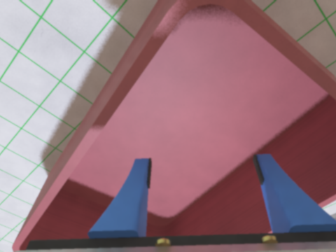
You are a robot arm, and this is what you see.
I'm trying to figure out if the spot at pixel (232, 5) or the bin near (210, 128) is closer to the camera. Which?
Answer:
Going with the spot at pixel (232, 5).
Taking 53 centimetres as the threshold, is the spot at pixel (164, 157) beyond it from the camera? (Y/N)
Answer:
N
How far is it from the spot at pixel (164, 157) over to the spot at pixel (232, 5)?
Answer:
Close to 16.7 centimetres.
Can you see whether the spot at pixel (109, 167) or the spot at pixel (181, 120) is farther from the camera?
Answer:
My answer is the spot at pixel (109, 167).
